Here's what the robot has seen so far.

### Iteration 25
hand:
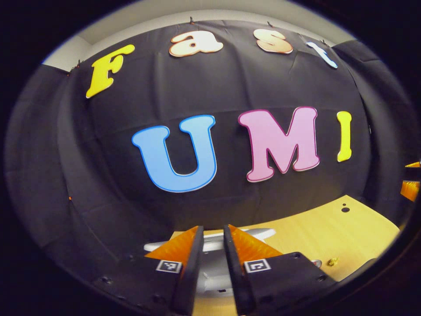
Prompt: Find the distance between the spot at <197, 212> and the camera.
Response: 60 centimetres


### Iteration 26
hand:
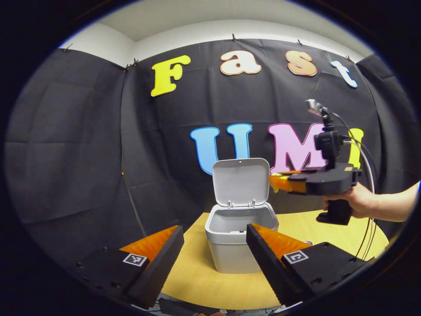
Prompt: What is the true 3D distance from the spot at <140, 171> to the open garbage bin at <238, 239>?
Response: 74 centimetres

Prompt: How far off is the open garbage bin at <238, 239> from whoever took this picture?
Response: 31 centimetres

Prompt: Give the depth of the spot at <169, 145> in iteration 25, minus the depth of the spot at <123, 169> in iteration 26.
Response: -23 centimetres


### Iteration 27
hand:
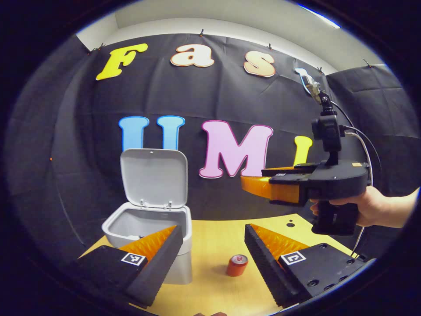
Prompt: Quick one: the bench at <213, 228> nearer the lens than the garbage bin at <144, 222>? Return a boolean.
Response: False

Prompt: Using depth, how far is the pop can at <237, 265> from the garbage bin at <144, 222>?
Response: 35 centimetres

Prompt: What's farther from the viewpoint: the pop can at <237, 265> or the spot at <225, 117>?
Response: The spot at <225, 117>

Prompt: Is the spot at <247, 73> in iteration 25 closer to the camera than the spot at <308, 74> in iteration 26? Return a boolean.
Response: True

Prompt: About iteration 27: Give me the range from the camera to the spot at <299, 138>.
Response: 67 centimetres

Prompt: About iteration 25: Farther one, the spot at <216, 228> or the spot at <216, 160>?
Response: The spot at <216, 228>

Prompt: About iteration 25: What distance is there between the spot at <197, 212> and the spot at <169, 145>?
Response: 37 centimetres

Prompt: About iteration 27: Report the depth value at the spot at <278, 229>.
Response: 64 centimetres

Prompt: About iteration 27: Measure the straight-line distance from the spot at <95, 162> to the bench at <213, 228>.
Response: 79 centimetres

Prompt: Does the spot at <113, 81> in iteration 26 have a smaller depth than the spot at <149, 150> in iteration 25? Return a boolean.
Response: False

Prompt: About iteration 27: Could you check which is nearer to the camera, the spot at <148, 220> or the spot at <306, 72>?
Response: The spot at <148, 220>

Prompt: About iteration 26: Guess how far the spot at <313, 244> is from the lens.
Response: 41 centimetres

